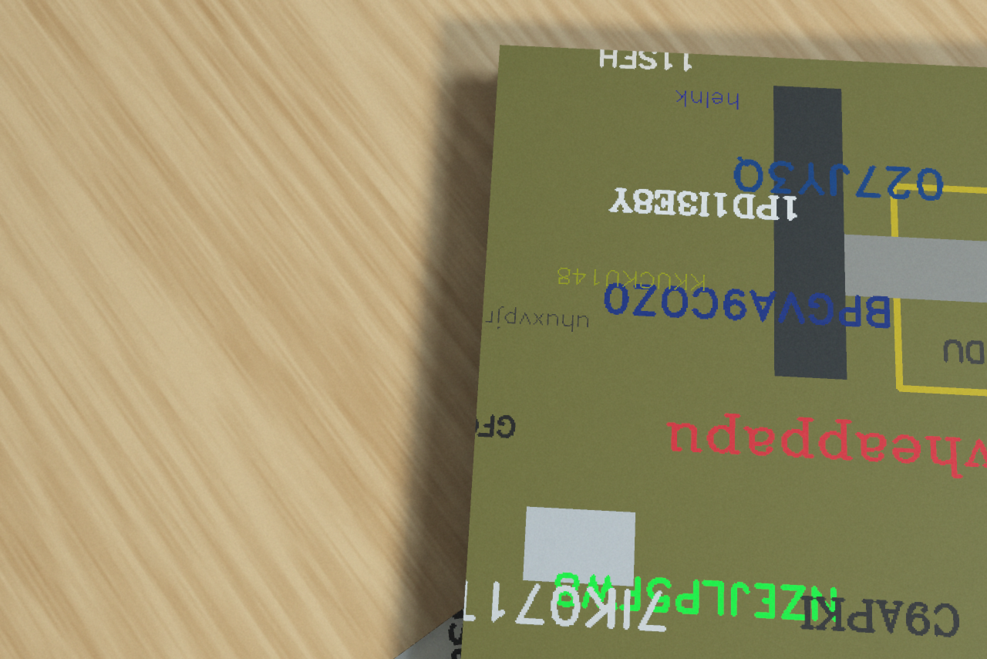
The depth of the point at (954,516) is 33cm.
The point at (1,248) sits 37cm from the camera.
The camera sees the point at (698,205) at a depth of 36cm.
The direct distance between the point at (1,248) and the point at (705,285) works out to 16cm.
Relative to the camera, the point at (336,144) sits at a depth of 38cm.
From where the picture was taken, the point at (596,432) is about 34cm away.
